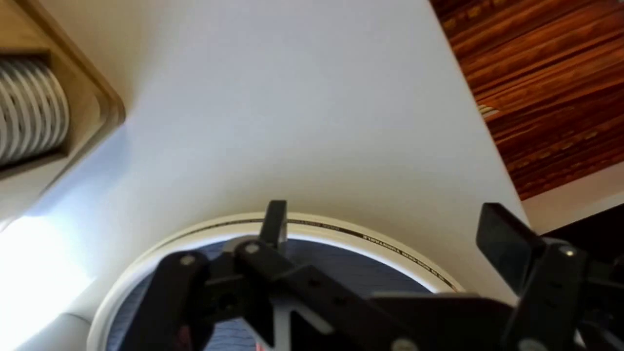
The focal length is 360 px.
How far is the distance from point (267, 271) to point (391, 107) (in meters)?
0.218

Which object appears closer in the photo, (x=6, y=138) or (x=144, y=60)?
(x=6, y=138)

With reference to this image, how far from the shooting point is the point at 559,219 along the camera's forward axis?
1.211 feet

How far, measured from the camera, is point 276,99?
0.301 metres

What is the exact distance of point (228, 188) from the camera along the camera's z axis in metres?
0.334

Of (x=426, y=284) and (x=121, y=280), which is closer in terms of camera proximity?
(x=426, y=284)

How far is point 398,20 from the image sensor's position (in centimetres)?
26.7

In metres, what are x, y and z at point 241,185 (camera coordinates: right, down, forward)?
(-0.069, 0.008, 0.330)

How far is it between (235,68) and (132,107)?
10.6cm

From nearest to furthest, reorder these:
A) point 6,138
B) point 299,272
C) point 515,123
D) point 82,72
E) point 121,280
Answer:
point 299,272, point 6,138, point 82,72, point 121,280, point 515,123

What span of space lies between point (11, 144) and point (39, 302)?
25.2cm

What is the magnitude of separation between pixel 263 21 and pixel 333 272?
221 millimetres

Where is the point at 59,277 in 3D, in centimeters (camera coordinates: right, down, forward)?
(-28.7, 11.3, 40.2)

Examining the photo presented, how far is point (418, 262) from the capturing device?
30.8 centimetres

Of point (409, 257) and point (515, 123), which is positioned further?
point (515, 123)

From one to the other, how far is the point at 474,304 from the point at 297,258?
0.798 ft

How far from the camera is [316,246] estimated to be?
318mm

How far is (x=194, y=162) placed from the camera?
33.2 cm

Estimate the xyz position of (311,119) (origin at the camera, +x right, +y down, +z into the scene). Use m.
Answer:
(-0.003, -0.048, 0.301)

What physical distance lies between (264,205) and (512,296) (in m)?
0.242

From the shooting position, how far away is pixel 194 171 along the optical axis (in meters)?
0.335

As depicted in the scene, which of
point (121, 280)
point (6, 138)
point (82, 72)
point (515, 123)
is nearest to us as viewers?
point (6, 138)

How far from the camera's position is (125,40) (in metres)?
0.305
